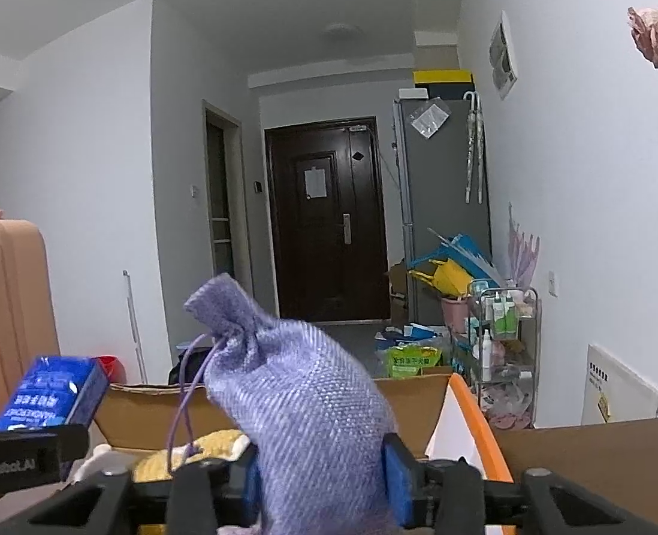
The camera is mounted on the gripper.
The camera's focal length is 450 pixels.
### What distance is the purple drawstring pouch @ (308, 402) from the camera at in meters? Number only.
0.12

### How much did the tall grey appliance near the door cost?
The photo can't show that

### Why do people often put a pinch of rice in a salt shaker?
The rice absorbs moisture and helps keep the salt from clumping.

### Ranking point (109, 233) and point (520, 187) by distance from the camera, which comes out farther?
point (109, 233)

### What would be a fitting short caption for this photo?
Gripper holding a drawstring bag indoors

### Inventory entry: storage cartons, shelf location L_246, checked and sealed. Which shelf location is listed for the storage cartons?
L_246

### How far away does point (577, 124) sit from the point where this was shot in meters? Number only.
1.14

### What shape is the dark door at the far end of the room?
It is a tall, upright rectangle.

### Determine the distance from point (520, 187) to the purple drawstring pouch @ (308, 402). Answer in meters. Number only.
2.03

